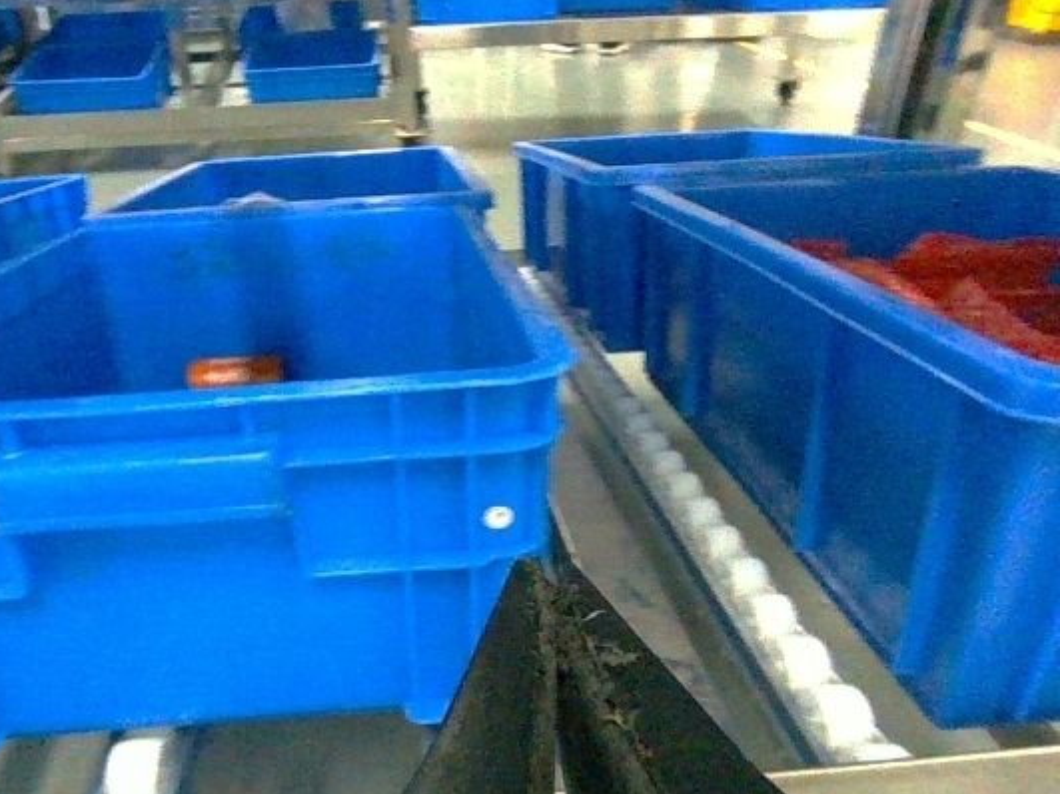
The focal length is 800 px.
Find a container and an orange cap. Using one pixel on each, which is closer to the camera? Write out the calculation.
Container: at (142, 495), depth ≈ 27.4 cm
Orange cap: at (238, 370), depth ≈ 66.3 cm
Depths: 27.4 < 66.3
Answer: container
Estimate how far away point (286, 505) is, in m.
0.279
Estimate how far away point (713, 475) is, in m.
0.612
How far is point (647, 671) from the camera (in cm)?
7.8
